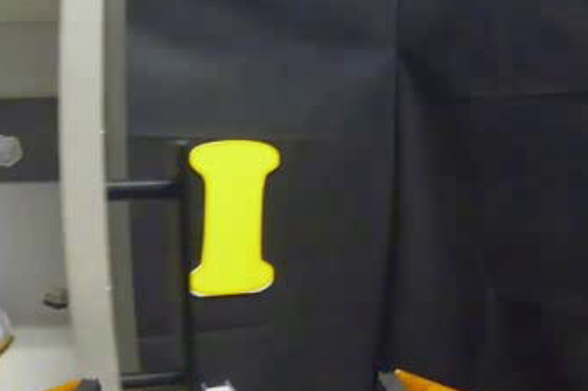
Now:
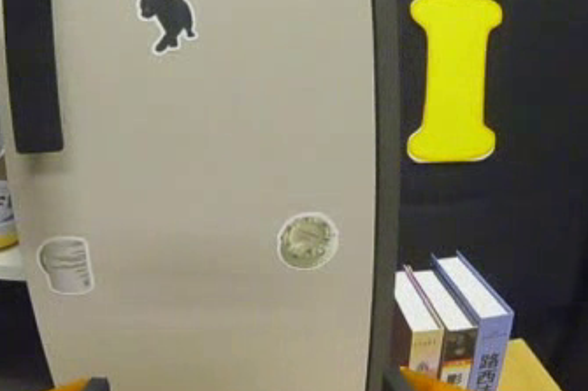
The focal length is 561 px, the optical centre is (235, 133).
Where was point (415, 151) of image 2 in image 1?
[195, 286]
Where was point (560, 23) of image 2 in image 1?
[338, 164]
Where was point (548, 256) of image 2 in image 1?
[333, 373]
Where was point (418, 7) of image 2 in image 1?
[197, 155]
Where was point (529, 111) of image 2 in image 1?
[305, 246]
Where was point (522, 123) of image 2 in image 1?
[298, 257]
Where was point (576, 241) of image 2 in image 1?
[360, 357]
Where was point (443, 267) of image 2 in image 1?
out of view
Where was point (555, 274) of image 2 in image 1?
[342, 387]
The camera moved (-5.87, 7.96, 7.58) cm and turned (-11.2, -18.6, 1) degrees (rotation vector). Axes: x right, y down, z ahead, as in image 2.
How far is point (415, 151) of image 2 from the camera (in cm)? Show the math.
In image 1: (195, 286)
Lens distortion: too large to triangulate
Depth by eye ≈ 91.5 cm
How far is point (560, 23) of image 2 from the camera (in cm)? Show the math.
In image 1: (338, 164)
Lens distortion: too large to triangulate
Depth by eye ≈ 87.7 cm
